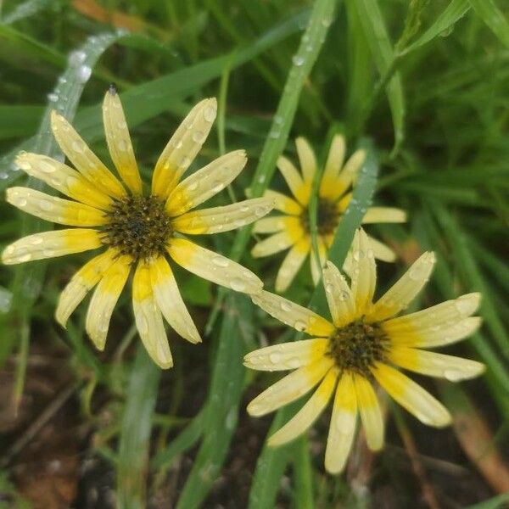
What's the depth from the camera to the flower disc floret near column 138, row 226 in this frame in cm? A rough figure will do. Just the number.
19

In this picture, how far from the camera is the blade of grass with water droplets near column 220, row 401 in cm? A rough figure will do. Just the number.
20

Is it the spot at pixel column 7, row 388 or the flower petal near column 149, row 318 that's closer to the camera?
flower petal near column 149, row 318

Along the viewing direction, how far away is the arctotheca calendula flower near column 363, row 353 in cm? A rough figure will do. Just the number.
18

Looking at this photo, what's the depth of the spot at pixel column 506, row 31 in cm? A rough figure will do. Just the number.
18

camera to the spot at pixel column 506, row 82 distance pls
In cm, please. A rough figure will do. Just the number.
23

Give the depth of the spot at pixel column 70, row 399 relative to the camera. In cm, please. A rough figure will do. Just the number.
24

